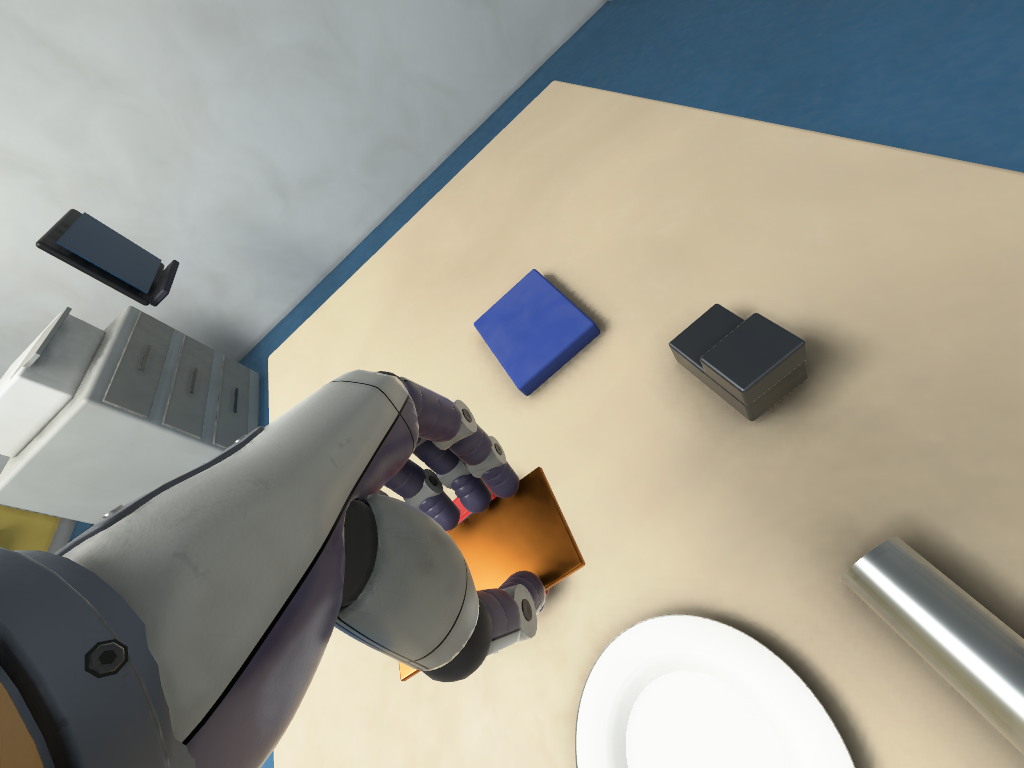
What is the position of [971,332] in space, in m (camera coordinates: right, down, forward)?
(0.318, -0.036, 0.304)

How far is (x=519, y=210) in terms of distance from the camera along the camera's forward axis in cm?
70.4

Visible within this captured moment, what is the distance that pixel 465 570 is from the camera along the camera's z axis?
0.358ft

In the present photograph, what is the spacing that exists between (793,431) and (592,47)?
3228 millimetres

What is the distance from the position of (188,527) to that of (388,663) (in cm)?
44.1

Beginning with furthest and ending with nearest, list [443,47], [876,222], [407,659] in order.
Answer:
[443,47], [876,222], [407,659]

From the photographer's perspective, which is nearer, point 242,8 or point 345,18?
point 242,8

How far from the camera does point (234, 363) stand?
9.409 ft

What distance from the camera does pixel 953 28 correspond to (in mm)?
1383

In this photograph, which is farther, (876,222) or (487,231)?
(487,231)

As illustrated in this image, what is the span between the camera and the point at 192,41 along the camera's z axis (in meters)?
2.303

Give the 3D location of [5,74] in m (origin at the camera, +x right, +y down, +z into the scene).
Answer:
(-2.446, -1.495, 2.118)

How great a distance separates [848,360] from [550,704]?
1.138 ft

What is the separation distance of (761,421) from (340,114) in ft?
10.515

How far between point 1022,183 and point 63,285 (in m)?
3.941

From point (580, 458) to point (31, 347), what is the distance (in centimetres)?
297.2

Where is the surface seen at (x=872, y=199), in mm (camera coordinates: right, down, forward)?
(321, -164, 390)

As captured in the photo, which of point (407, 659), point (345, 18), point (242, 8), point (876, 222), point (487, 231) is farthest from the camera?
point (345, 18)

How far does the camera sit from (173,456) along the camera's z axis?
217.2cm

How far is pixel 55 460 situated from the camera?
195.4 cm

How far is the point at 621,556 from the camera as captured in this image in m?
0.356

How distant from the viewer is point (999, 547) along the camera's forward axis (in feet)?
0.812

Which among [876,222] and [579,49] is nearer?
[876,222]
